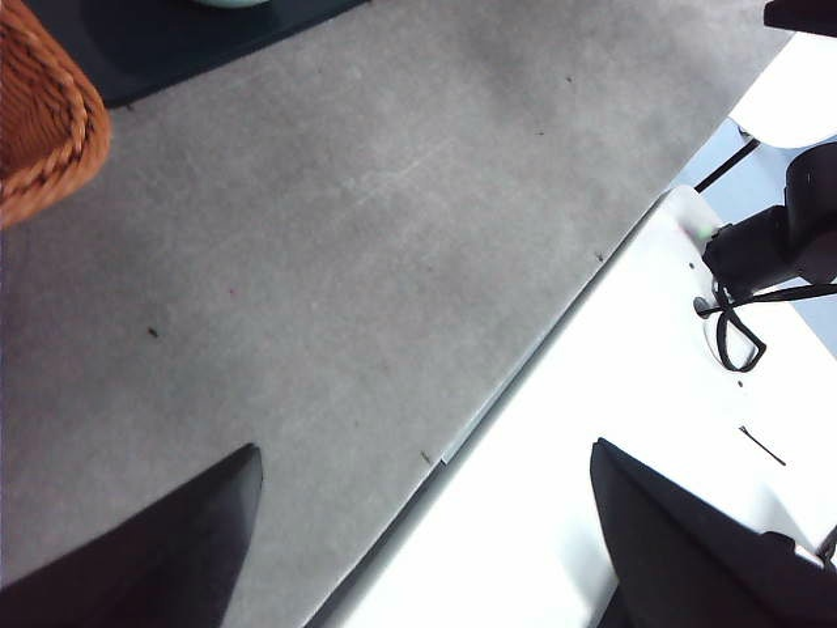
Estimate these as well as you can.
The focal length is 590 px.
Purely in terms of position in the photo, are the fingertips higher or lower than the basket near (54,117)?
Lower
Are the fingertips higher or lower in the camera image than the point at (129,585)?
Higher
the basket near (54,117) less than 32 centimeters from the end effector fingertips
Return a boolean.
True
